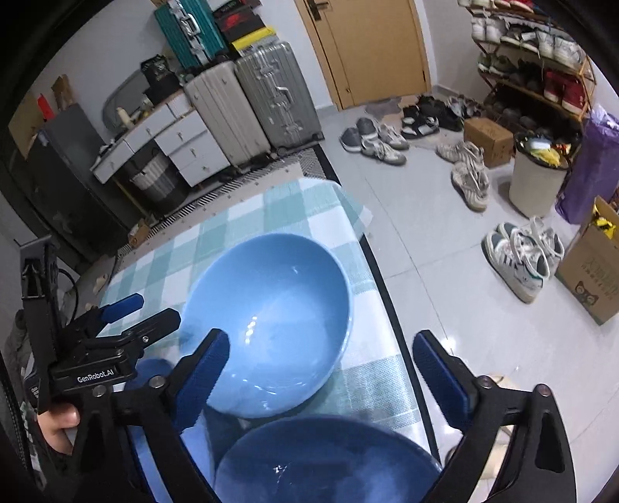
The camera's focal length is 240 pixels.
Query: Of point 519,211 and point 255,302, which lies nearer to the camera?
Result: point 255,302
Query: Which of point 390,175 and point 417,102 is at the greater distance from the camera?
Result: It's point 417,102.
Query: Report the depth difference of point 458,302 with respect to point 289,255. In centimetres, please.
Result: My estimate is 45.0 cm.
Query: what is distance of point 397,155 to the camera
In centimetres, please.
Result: That's 116.1 cm.
